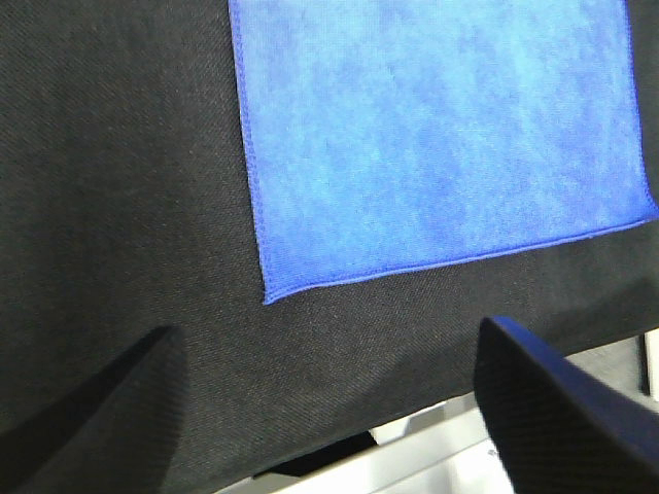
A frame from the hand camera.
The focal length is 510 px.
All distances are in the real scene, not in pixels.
* **Euclidean distance the point at (571, 172) to the point at (480, 36):** 12.3 centimeters.
* **viewer distance to the point at (31, 135):** 22.3 centimeters.
* **estimated depth of the point at (571, 172):** 37.9 centimeters.
* **depth order the point at (254, 111) vs the point at (106, 475) - farther:** The point at (254, 111).
